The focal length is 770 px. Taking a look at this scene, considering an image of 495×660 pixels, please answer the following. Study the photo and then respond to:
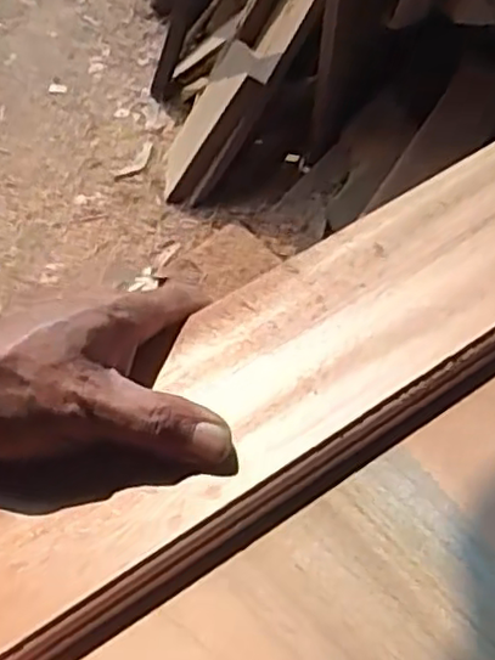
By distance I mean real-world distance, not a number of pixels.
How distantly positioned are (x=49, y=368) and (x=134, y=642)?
0.338 feet

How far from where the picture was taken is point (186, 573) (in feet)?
0.922

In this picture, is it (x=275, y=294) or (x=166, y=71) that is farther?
(x=166, y=71)

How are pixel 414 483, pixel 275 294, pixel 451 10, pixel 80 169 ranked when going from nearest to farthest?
pixel 414 483
pixel 275 294
pixel 451 10
pixel 80 169

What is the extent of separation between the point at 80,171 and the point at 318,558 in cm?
157.3

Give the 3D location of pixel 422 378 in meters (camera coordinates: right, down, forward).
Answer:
(0.072, 0.020, 0.313)

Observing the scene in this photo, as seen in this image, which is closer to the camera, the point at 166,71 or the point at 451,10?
the point at 451,10

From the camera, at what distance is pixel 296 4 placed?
1437 millimetres

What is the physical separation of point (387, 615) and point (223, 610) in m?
0.059

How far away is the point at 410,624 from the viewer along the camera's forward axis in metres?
0.267

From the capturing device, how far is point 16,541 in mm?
280

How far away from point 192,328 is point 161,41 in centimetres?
181.7

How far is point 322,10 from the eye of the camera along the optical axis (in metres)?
1.445

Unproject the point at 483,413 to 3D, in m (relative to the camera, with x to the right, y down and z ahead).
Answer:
(0.099, 0.036, 0.319)

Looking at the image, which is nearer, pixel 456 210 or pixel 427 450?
pixel 427 450

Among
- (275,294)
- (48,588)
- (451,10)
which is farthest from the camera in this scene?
(451,10)

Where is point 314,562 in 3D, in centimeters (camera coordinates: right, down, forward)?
(2.5, 8.7, 28.2)

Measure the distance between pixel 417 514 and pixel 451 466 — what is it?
0.026 metres

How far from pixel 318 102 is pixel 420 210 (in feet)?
4.045

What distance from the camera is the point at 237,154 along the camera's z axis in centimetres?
164.1

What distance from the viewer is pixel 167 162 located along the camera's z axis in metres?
1.710

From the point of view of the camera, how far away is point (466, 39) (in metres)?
1.396

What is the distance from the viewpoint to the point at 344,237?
1.198 ft
